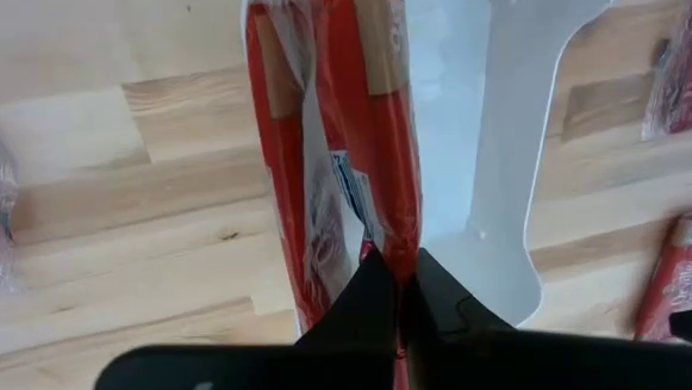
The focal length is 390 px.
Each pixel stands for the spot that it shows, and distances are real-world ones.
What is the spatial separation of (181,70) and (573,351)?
0.679ft

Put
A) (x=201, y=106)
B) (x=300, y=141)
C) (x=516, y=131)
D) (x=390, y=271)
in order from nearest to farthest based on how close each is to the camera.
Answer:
(x=390, y=271)
(x=300, y=141)
(x=201, y=106)
(x=516, y=131)

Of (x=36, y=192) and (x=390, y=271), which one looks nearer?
(x=390, y=271)

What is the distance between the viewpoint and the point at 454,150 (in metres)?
0.249

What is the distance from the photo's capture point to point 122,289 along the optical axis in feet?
0.808

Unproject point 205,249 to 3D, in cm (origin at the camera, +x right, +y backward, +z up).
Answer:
(-9.0, -24.6, -3.5)

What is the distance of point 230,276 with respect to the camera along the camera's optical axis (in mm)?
260

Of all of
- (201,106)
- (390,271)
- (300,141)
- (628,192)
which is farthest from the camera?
(628,192)

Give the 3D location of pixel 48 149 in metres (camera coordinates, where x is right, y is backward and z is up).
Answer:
(-0.154, -0.200, 0.023)

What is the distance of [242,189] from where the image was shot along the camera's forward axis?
233 mm

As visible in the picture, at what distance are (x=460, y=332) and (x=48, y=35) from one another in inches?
8.50

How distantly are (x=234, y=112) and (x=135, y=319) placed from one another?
0.524 feet

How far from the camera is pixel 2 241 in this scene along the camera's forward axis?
0.698 feet

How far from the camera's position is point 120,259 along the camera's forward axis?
23.7 centimetres

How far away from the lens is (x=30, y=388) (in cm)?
26.5

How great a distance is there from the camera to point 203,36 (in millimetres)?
191

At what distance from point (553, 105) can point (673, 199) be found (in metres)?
0.168

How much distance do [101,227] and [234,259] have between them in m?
0.079

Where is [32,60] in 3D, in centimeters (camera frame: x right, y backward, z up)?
(-14.6, -18.1, 6.3)

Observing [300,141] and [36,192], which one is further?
[36,192]

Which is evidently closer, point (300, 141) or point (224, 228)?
point (300, 141)

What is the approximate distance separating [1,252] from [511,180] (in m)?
0.309

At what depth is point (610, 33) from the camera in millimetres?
235
